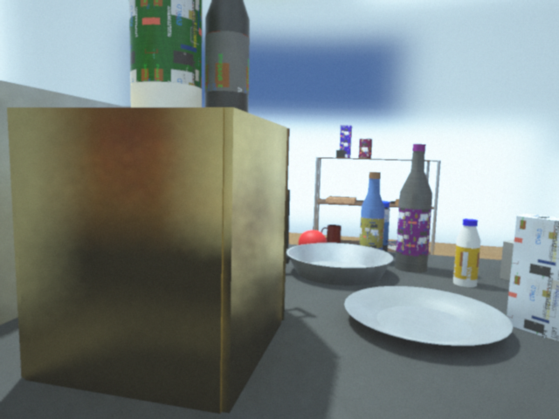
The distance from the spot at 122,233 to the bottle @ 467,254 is 71.5 centimetres.
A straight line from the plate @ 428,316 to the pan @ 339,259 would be 37.3 centimetres long.
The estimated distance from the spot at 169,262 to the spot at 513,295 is 55.1 centimetres.
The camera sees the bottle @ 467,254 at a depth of 87.1 centimetres.
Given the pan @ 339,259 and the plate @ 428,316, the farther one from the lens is the pan.
